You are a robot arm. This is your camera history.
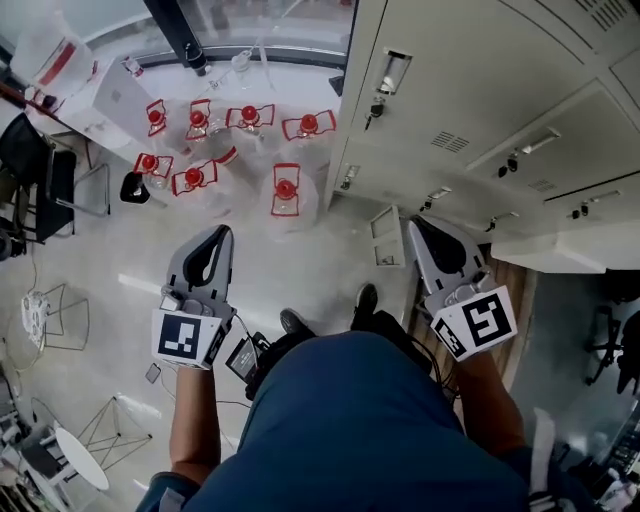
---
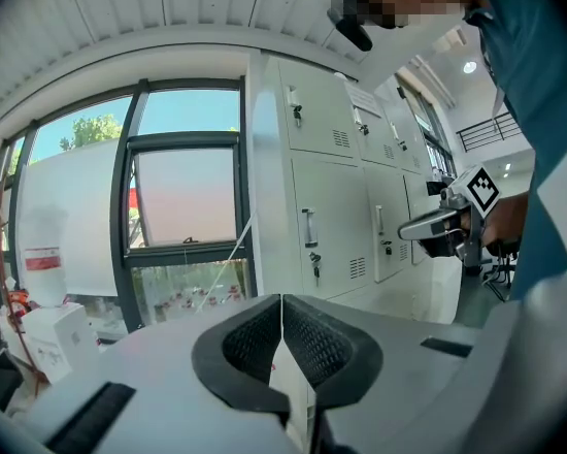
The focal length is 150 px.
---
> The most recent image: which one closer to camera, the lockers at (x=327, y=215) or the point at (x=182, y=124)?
The lockers at (x=327, y=215).
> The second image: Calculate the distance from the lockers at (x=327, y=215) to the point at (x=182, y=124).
54.4 inches.
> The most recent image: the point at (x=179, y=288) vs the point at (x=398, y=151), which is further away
The point at (x=179, y=288).
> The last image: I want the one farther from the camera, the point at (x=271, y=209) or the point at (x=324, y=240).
The point at (x=271, y=209).
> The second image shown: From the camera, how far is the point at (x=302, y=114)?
18.0 inches.
